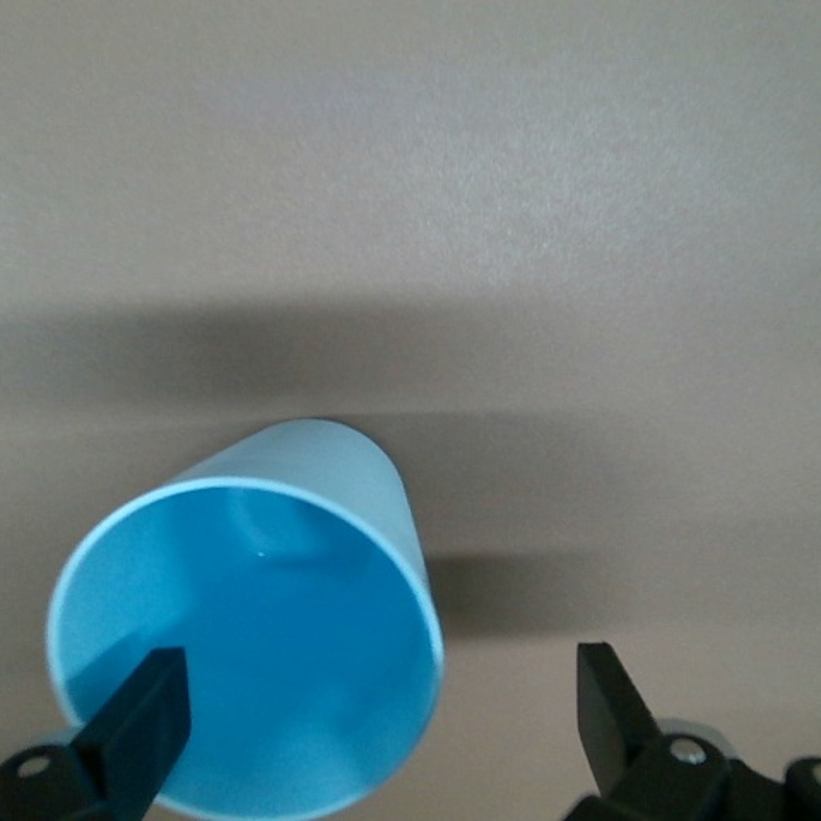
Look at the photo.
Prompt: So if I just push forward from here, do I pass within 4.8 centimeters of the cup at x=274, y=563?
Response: yes

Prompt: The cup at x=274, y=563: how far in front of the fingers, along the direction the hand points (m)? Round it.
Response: ~0.04 meters

